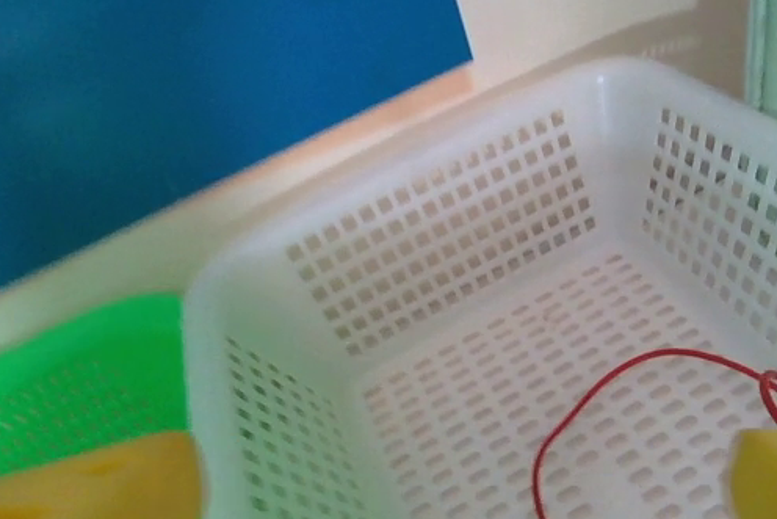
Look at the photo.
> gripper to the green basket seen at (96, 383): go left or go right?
Left
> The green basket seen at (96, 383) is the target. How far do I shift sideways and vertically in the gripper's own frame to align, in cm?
18.7 cm to the left, then 13.4 cm down
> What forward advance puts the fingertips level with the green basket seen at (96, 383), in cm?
About 18.0 cm
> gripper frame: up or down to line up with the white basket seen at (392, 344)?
Down
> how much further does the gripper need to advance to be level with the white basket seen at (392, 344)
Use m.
About 0.221 m
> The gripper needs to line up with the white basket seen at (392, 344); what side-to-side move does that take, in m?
0.038 m to the left
